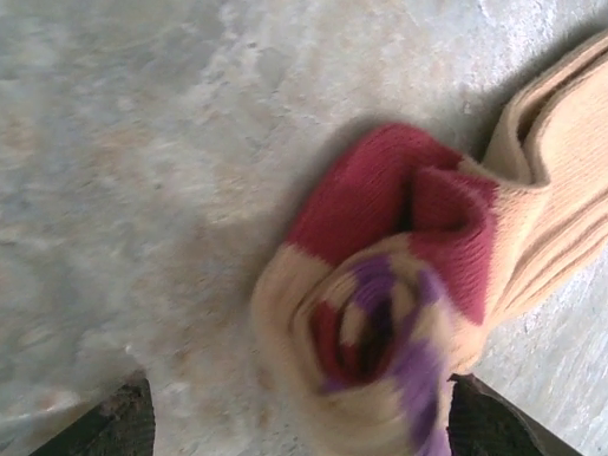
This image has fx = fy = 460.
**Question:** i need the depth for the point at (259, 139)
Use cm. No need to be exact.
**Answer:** 9

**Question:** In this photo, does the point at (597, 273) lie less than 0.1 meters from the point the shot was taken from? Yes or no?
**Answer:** no

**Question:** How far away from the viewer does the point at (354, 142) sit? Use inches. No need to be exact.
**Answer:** 4

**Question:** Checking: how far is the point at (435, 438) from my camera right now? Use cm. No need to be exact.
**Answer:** 10

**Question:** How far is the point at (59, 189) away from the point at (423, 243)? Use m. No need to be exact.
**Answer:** 0.07

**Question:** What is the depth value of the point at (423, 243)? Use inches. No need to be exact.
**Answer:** 4

